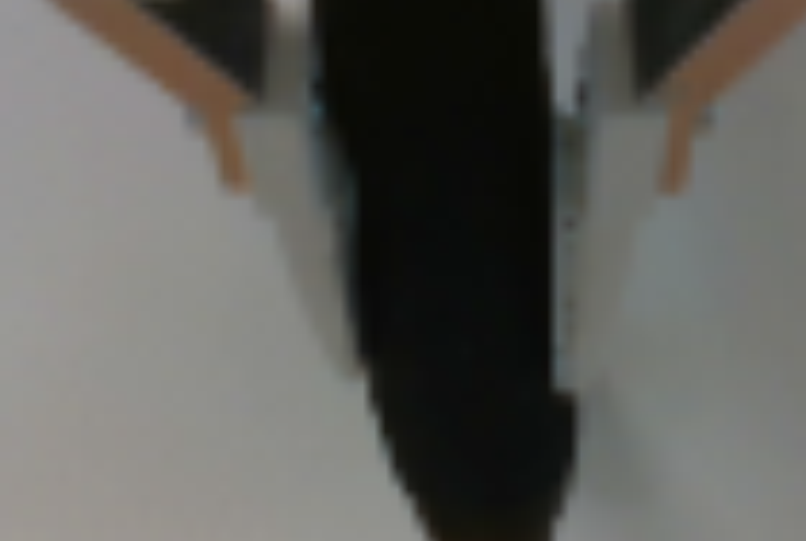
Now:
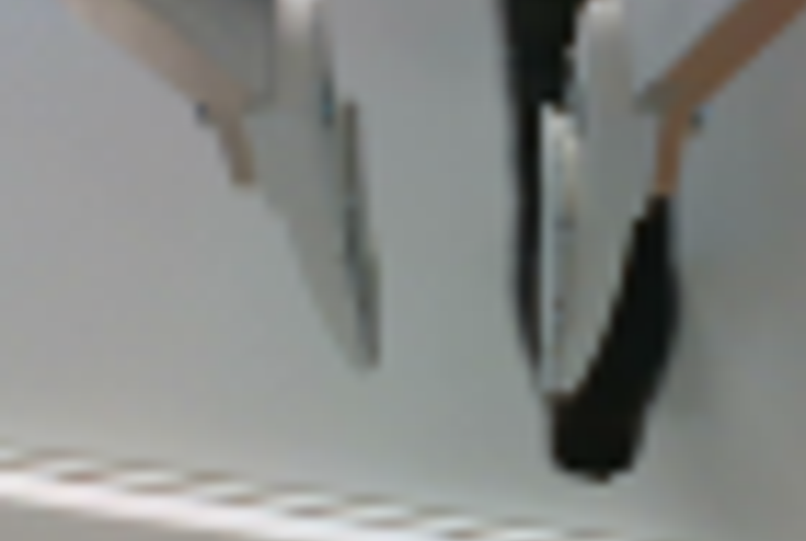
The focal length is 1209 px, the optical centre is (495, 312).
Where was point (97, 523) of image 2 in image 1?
out of view
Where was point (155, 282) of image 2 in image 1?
out of view
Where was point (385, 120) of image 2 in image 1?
out of view
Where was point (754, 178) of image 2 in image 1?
out of view
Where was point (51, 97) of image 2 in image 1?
out of view
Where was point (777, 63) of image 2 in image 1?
out of view
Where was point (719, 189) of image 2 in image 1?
out of view
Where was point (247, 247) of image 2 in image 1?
out of view
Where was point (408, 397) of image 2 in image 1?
out of view
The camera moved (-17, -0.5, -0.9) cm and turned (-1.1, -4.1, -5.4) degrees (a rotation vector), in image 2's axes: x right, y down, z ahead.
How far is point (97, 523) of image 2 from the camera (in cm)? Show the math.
Match in image 1: out of view, so can't triangulate
Depth ~ 38.5 cm
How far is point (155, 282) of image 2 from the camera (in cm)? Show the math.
Match in image 1: out of view, so can't triangulate
Depth ~ 33.4 cm
